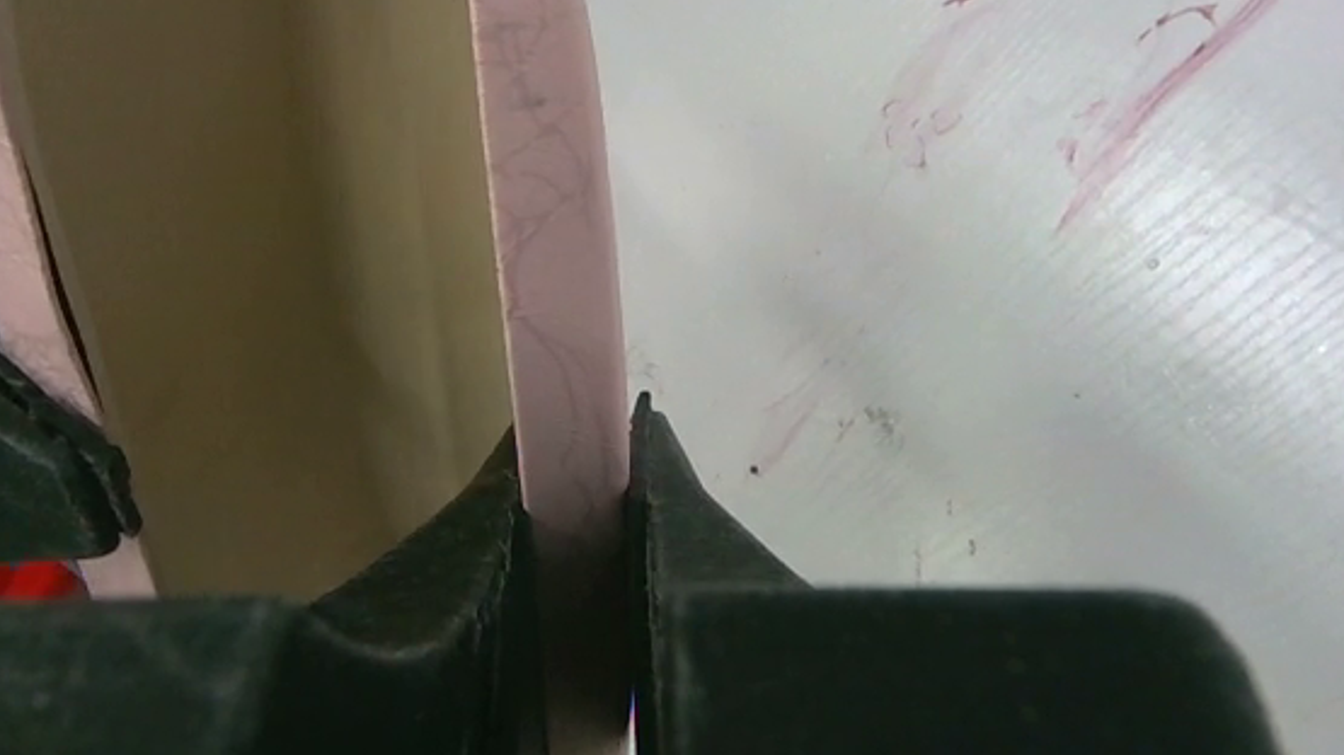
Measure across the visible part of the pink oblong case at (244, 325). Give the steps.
Physical span ≈ 6.5 cm
Edges: (14, 354), (617, 279)
Apparent span = sqrt((617 - 14)^2 + (354 - 279)^2) = 608 px
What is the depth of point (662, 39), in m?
0.412
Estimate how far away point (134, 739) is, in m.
0.031
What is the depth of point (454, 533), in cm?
9.5
